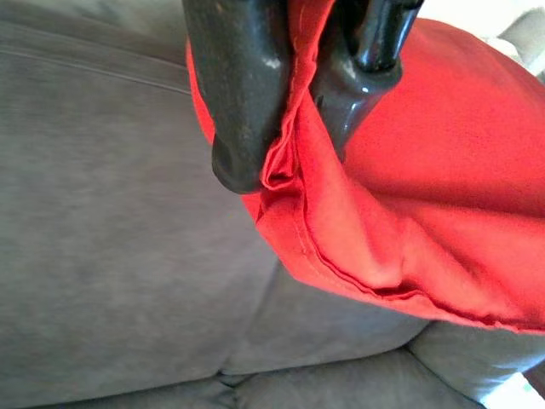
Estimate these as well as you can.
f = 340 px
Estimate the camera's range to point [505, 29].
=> Around 0.822 m.
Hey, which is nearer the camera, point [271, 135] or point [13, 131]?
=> That would be point [271, 135].
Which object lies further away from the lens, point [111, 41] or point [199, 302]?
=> The farther one is point [199, 302].
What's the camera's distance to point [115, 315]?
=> About 0.418 m.
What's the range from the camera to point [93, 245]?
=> Roughly 0.346 m from the viewpoint.
